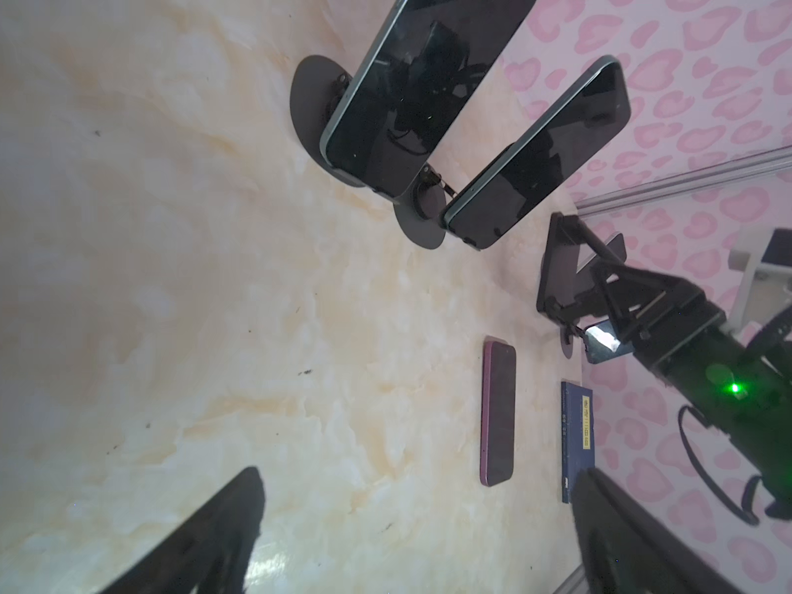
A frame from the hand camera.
**Determine the lateral and vertical displacement of the end effector required to align it with the black folding phone stand at (319, 83) in the gripper's own frame.**
Left by 6.5 centimeters / up by 10.8 centimeters

**Does reaching the purple phone mean moving the hand left or right?**
Right

**would 10 centimeters of forward travel leave the gripper short of the black folding phone stand at (319, 83)**
Yes

**How far must you still advance to be level with the purple phone?**
21.0 centimeters

